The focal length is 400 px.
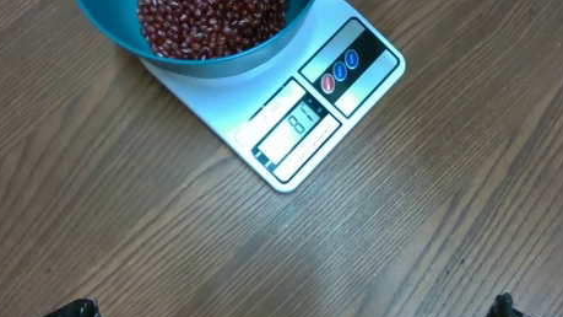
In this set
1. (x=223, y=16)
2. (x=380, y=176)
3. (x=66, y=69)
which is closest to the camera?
(x=223, y=16)

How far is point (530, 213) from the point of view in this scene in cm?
31.6

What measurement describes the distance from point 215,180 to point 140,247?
79 mm

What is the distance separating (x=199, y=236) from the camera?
316mm

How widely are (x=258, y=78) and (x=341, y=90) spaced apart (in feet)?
0.22

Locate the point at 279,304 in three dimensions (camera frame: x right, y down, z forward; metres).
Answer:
(-0.002, 0.113, 0.304)

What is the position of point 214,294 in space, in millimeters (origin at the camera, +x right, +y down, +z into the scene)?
(-52, 106, 307)

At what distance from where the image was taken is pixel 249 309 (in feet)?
1.00

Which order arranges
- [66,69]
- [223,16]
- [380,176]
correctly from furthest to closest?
[66,69] → [380,176] → [223,16]

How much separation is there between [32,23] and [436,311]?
1.365ft

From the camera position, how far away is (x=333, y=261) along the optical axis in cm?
31.0

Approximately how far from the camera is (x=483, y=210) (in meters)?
0.32

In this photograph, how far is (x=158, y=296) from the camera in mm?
307

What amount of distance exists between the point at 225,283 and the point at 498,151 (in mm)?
250

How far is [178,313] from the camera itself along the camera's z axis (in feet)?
1.00

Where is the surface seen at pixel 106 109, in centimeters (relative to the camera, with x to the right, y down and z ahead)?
(-14.6, -4.0, 34.0)

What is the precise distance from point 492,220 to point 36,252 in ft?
1.20

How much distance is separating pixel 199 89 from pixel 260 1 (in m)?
0.08

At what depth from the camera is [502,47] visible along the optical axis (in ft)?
1.14

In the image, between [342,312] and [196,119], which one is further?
[196,119]

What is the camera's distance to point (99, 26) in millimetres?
243
